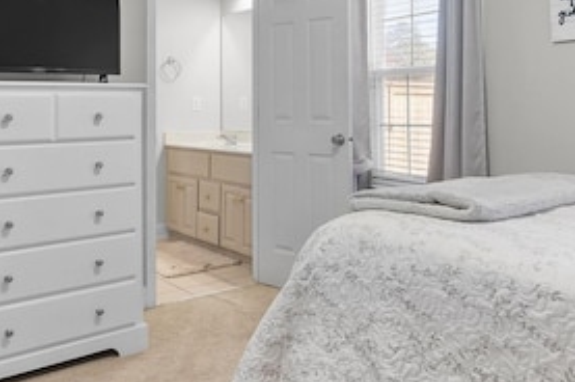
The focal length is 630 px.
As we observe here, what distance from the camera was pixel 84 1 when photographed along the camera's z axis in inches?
119

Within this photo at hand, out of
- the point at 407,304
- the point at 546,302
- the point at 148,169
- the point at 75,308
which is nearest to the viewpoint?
the point at 546,302

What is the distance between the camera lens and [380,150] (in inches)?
161

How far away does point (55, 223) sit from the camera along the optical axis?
273cm

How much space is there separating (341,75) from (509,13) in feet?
3.17

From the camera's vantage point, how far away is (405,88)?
3.89 metres

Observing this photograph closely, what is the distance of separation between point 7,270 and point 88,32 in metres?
1.17

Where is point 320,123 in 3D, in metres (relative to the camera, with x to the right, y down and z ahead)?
(0.19, -0.39, 3.52)

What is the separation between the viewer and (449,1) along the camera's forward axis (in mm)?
3376

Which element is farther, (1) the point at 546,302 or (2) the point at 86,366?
(2) the point at 86,366

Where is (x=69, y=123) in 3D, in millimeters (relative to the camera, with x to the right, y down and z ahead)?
(-917, -300, 2717)

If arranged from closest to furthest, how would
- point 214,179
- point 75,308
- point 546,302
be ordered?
point 546,302, point 75,308, point 214,179

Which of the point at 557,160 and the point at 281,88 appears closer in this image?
the point at 557,160

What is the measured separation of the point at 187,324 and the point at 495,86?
204 centimetres

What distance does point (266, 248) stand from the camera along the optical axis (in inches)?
157

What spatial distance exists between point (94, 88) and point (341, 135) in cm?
131

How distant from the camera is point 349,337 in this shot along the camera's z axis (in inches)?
69.6

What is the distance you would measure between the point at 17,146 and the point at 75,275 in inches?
23.6

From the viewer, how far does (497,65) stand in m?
3.32

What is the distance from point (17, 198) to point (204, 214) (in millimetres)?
2429

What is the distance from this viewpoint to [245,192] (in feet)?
14.6

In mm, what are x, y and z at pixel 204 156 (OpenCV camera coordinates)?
(-637, -292, 4987)

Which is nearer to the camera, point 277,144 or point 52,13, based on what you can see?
point 52,13
